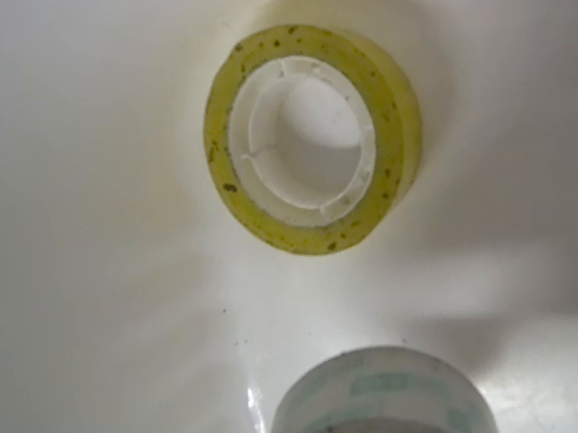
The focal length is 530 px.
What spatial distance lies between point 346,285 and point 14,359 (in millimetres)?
73

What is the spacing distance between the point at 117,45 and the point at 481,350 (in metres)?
0.105

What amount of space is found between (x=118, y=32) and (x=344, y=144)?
0.052 m

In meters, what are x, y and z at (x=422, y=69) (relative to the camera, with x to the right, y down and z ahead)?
(0.031, -0.031, 0.116)

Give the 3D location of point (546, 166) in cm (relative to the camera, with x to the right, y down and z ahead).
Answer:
(5.8, -1.0, 11.0)

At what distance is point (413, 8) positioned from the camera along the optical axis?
0.112 metres

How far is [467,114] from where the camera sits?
0.114 meters

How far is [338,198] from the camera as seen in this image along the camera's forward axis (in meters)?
0.120

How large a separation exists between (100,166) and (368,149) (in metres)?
0.059

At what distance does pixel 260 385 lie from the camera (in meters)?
0.163

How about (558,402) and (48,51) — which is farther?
(558,402)

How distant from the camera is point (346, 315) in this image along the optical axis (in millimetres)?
142

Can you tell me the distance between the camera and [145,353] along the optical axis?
0.137m

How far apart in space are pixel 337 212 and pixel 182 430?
0.234 feet

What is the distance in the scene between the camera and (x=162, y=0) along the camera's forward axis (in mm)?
106

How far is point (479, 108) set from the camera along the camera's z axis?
11.3cm

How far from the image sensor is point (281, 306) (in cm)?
15.2

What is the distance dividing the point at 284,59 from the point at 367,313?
0.213 ft

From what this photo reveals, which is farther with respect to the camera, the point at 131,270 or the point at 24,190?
the point at 131,270

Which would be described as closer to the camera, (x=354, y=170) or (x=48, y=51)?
(x=48, y=51)

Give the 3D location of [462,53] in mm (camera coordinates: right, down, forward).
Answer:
(39, -34, 111)
